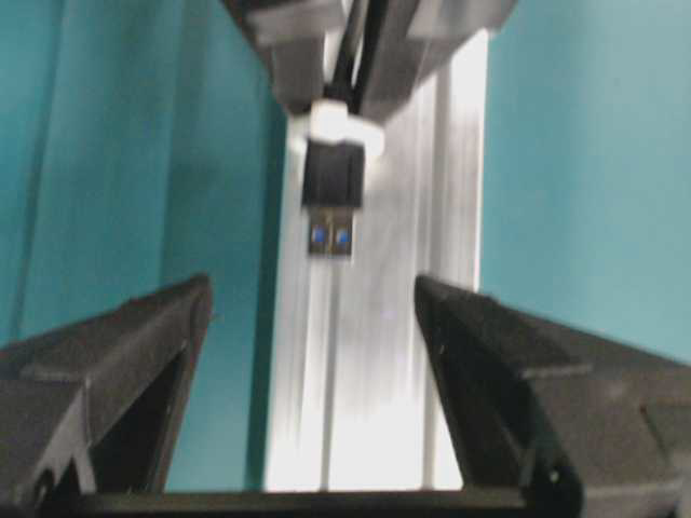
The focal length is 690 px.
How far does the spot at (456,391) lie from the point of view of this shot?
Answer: 0.141 m
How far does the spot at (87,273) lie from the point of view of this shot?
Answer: 0.234 m
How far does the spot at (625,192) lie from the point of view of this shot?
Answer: 0.231 m
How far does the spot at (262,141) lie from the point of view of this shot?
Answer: 0.238 m
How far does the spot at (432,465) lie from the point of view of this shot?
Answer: 0.209 m
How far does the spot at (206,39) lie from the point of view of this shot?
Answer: 0.244 m
